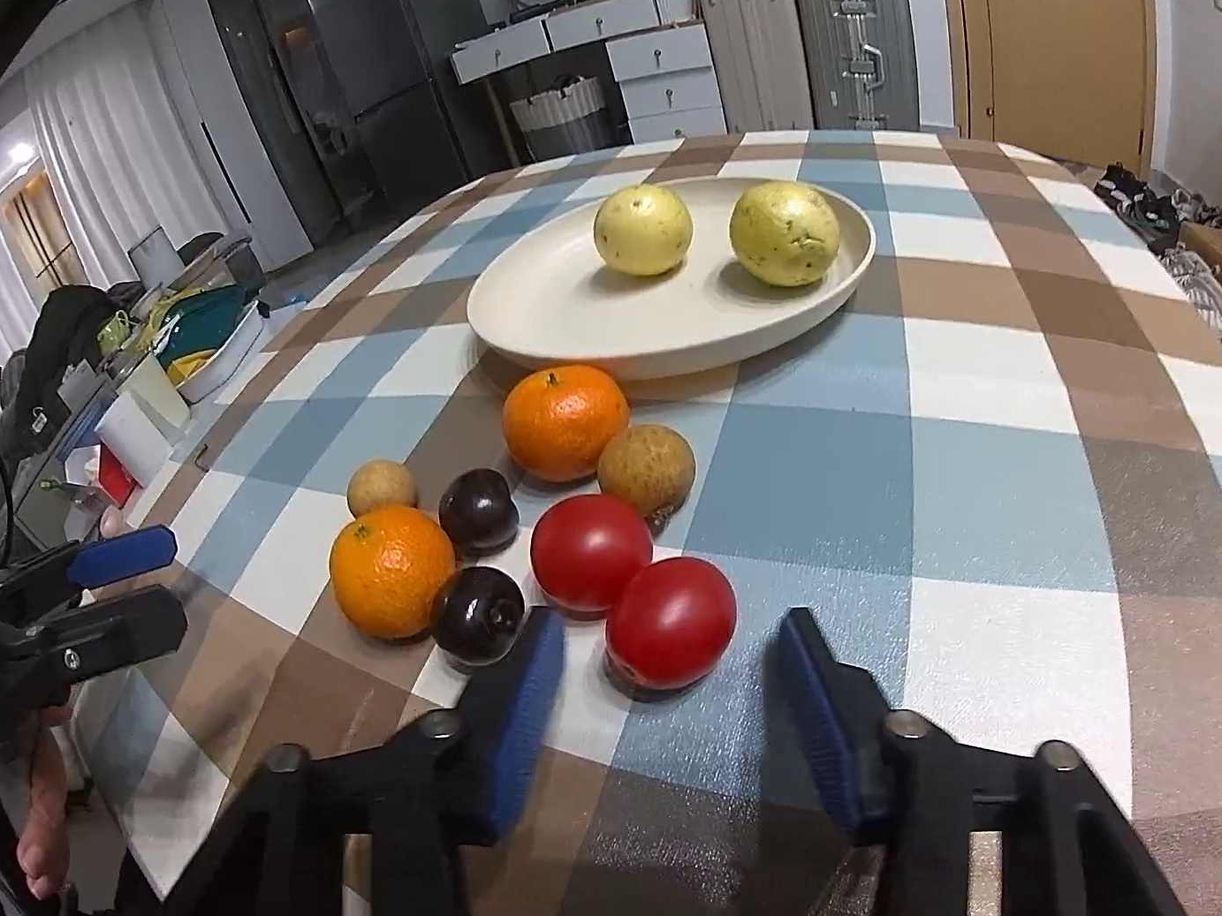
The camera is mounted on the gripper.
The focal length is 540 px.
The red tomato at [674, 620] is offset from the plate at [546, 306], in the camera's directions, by 0.07 m to the right, 0.12 m down and 0.16 m back.
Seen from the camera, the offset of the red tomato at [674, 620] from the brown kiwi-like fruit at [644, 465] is 0.01 m to the right, 0.03 m down and 0.04 m back.
